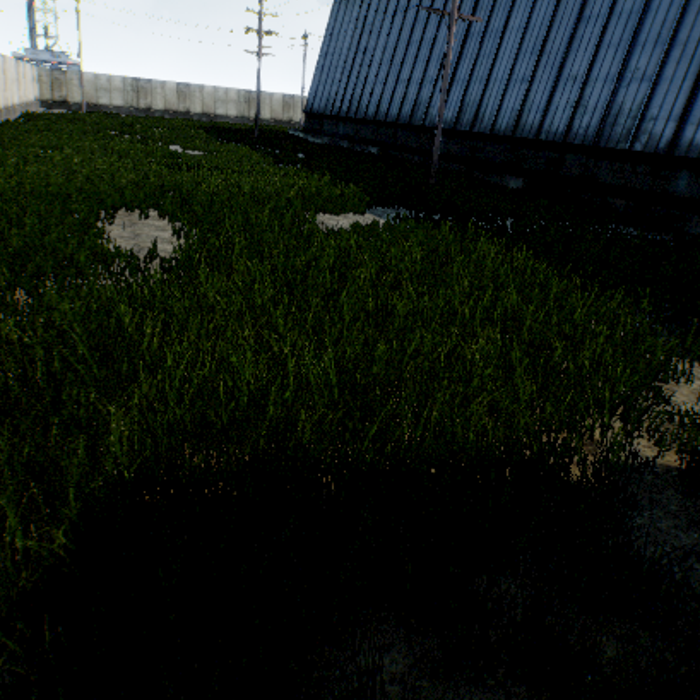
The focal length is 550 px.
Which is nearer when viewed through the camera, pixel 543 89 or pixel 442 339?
pixel 442 339

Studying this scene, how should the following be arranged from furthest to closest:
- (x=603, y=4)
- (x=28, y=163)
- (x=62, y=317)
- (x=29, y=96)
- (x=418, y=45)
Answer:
(x=29, y=96), (x=418, y=45), (x=603, y=4), (x=28, y=163), (x=62, y=317)

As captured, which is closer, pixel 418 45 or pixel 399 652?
pixel 399 652

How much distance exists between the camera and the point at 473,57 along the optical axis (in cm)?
2407

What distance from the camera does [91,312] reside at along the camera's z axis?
5849 mm

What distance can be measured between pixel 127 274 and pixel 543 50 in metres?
19.6

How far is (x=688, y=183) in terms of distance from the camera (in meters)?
15.0

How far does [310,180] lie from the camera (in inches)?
639

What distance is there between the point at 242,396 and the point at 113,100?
57.9 m

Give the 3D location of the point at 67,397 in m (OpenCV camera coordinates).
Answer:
(-2.01, 0.32, 4.10)

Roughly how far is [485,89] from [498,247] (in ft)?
54.4

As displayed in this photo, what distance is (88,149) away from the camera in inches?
734

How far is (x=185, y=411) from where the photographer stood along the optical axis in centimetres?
416

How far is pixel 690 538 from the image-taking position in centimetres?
378

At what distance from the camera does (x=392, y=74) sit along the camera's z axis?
3064cm

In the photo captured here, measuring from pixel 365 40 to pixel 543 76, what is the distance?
1867 cm

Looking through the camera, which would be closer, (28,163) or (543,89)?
(28,163)

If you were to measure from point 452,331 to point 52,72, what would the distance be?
57.7 meters

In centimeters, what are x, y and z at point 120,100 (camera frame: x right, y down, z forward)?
(-2231, -2447, 5197)

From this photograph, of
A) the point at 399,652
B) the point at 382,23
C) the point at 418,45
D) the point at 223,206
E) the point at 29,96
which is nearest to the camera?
the point at 399,652

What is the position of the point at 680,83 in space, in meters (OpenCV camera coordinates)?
(9.95, -8.01, 15.18)

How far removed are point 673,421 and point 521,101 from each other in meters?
19.5

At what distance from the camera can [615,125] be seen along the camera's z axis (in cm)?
1708
